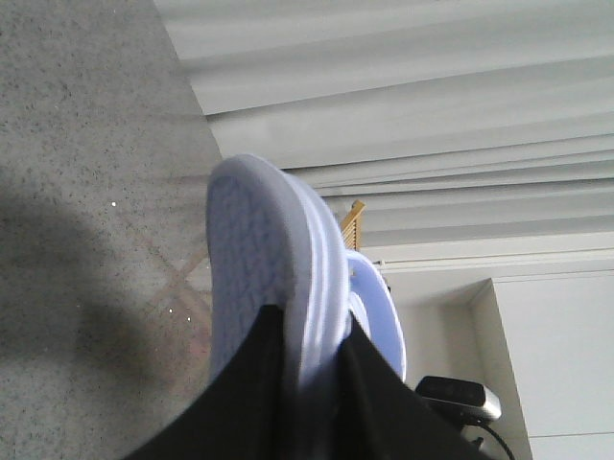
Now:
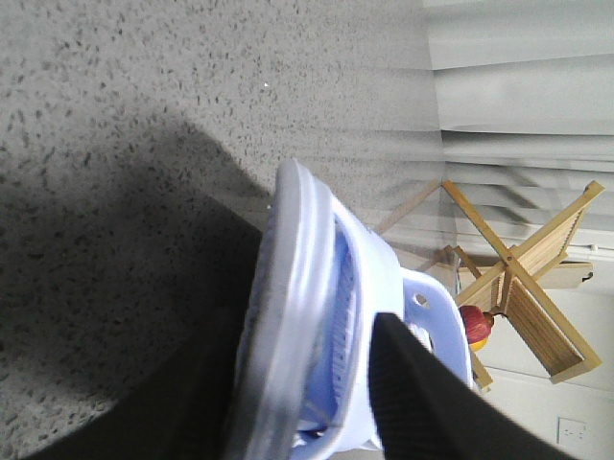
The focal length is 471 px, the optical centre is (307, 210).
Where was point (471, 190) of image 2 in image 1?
hidden
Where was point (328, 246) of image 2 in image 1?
moved
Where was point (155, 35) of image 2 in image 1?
out of view
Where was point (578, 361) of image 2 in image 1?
hidden
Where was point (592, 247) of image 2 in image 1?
[380, 263]
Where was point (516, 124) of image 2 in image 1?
[288, 158]
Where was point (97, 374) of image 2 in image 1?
out of view
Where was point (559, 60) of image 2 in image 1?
[302, 102]
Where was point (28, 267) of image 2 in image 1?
out of view
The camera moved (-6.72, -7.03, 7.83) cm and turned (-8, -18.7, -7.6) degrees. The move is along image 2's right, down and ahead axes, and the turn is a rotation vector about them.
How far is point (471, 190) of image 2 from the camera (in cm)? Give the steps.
Match in image 1: hidden, so can't triangulate
Depth: about 109.2 cm
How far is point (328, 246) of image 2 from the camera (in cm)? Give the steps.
Match in image 1: it moved, so can't triangulate
Depth: about 10.5 cm
